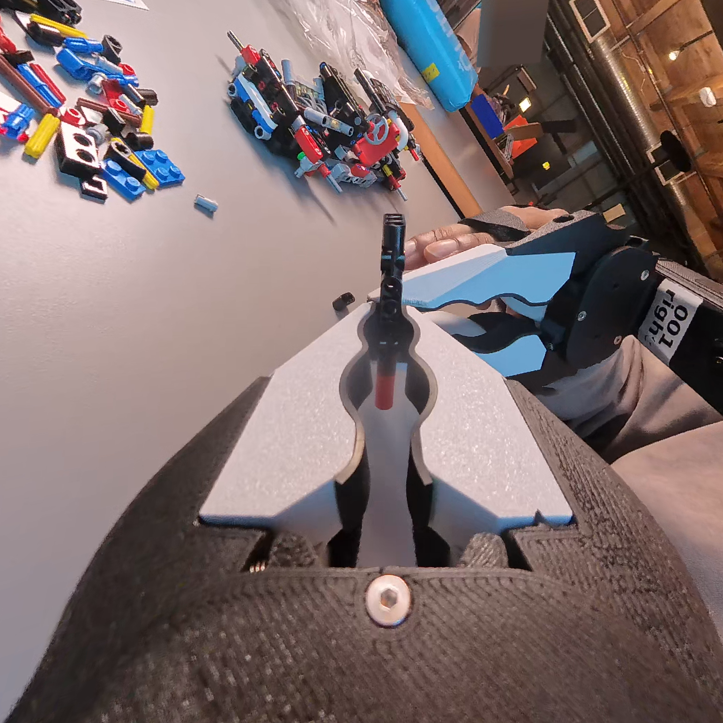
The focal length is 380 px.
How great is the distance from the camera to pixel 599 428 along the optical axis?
1.168ft

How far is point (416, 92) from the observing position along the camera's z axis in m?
0.565

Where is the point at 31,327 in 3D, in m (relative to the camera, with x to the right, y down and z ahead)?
(-0.094, -0.010, 0.118)

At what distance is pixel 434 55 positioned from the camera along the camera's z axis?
2.944 ft

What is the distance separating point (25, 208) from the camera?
0.428 ft

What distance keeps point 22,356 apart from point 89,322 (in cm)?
2.1

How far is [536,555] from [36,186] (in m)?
0.183

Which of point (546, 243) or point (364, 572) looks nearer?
point (364, 572)

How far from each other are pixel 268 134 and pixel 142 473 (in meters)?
0.226

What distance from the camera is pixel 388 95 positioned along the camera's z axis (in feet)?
1.041

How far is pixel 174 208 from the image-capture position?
0.582ft

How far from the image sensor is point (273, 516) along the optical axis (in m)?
0.067

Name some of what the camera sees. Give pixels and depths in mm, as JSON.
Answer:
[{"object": "black studless Lego beam assembly", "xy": [391, 277], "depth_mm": 123}, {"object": "grey table", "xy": [87, 331], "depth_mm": 128}, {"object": "partly built Lego model", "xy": [325, 126], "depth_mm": 278}, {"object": "red pin", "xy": [383, 389], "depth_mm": 147}]

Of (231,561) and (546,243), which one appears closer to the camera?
(231,561)

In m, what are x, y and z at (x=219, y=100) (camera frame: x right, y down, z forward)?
(-0.090, -0.171, 0.246)

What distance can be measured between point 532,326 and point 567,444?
0.427 ft

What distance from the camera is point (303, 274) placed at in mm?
228
